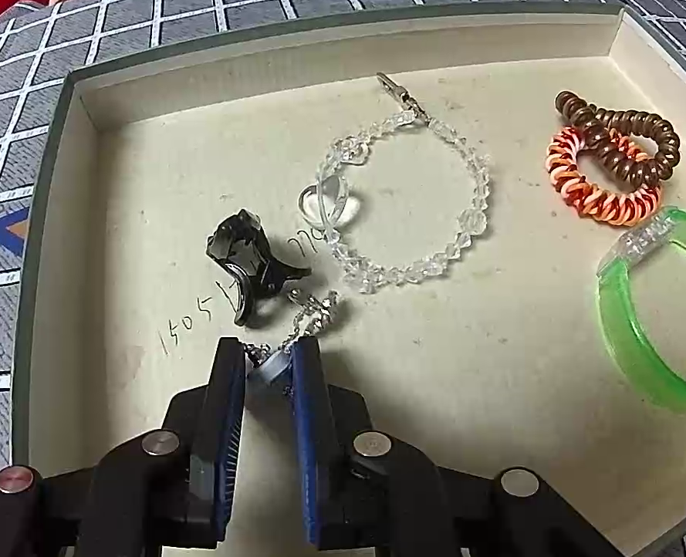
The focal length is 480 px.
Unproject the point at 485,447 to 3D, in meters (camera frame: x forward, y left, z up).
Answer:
(0.126, -0.041, -0.048)

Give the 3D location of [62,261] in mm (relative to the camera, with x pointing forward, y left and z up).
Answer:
(133, 89, 4)

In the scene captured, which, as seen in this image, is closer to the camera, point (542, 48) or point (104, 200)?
point (104, 200)

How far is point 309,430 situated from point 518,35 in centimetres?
21.1

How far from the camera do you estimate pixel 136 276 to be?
0.489 feet

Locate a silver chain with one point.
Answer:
(312, 316)

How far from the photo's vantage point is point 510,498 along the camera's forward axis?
0.233 feet

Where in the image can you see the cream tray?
(81, 197)

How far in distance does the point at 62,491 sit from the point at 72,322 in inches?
2.98

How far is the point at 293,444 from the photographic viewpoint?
125mm

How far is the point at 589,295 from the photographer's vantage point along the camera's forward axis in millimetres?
150

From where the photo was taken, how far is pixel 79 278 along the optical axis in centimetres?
14.1

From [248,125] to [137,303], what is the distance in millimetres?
88

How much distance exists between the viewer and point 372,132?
0.602 feet

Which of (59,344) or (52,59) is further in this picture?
(52,59)

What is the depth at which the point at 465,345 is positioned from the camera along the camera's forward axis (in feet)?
0.462

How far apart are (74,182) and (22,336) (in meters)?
0.072

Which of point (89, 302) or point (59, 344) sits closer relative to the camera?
point (59, 344)

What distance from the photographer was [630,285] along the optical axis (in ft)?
0.499
